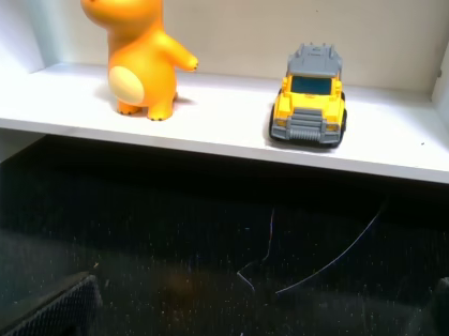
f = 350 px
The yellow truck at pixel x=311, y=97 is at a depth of 26.9 cm.
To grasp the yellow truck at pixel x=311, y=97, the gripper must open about 5.2 cm.
